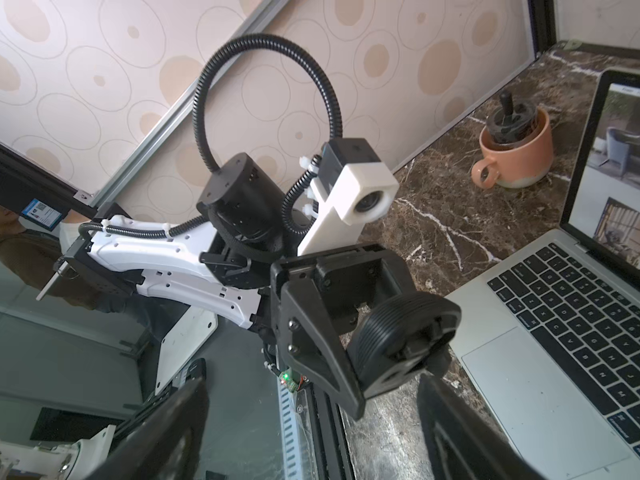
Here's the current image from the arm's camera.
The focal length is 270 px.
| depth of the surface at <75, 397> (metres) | 1.97 |
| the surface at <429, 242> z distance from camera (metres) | 0.52 |
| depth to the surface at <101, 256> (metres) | 0.33 |
